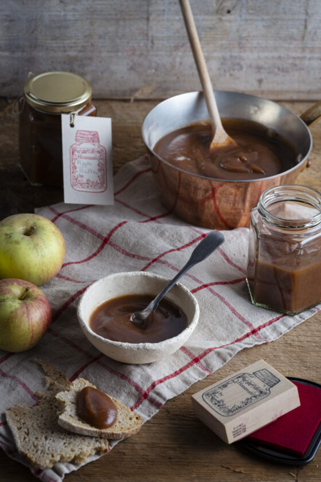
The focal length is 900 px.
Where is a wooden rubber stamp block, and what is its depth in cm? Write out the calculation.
Pixel: (245, 401)
Opposite edges: (198, 417), (294, 385)
Span in the image = √((294 − 198)² + (417 − 385)²) = 101 px
Actual span ≈ 8.0 cm
Distance from the camera = focal length × actual span ÷ span in the image = 900 × 8.0 ÷ 101 = 71.3 cm
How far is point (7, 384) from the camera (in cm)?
75.3
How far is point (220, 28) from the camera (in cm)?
109.9
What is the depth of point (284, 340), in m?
0.804
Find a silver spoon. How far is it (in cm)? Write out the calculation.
Pixel: (193, 260)
Opposite edges: (134, 322), (219, 233)
Span in the image = √((219 − 134)² + (322 − 233)²) = 123 px
Actual span ≈ 11.2 cm
Distance from the camera = focal length × actual span ÷ span in the image = 900 × 11.2 ÷ 123 = 82.0 cm
